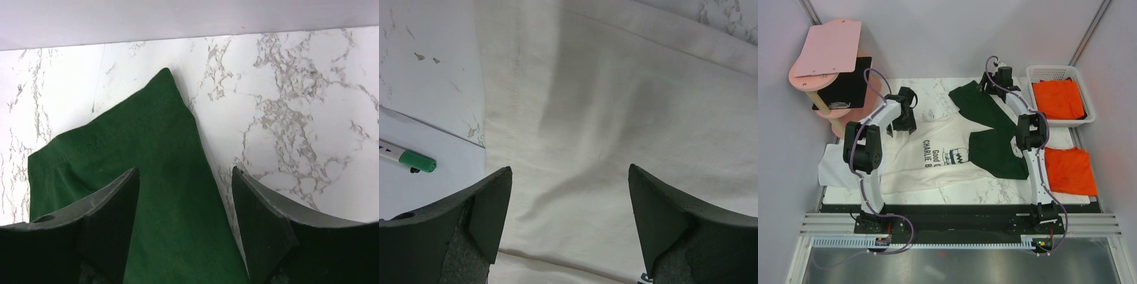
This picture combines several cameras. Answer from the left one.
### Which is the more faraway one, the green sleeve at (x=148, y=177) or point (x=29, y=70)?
point (x=29, y=70)

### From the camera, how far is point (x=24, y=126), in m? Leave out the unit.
0.261

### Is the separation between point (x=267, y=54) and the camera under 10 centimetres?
No

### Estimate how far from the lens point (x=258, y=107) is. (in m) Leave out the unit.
0.153

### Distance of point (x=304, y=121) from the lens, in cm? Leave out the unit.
14.0

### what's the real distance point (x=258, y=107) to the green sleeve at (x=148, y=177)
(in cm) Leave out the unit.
9.6

